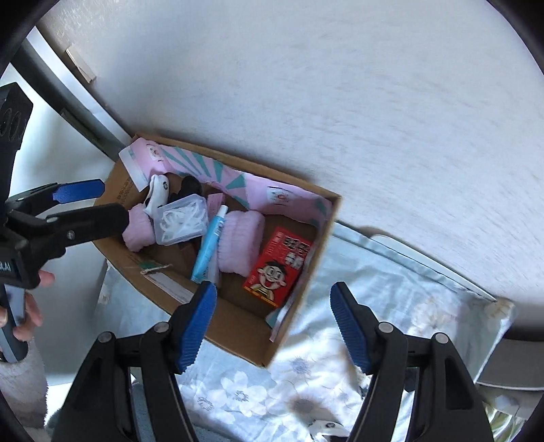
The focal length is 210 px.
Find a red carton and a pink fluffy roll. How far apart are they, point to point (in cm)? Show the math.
Red carton: at (274, 273), depth ≈ 22.4 cm
Pink fluffy roll: at (240, 238), depth ≈ 24.5 cm
Gap in the image plane ≈ 5.5 cm
Depth gap = 24.5 − 22.4 = 2.1 cm
Straight-line distance = √(gap in the image plane² + depth gap²) = √(5.5² + 2.1²) = 5.9 cm
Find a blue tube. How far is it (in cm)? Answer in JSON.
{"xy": [210, 240], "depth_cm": 24.6}
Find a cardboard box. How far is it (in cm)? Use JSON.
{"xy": [238, 329], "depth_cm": 18.9}
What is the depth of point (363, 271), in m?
0.24
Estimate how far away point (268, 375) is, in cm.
22.2
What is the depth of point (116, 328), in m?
0.27
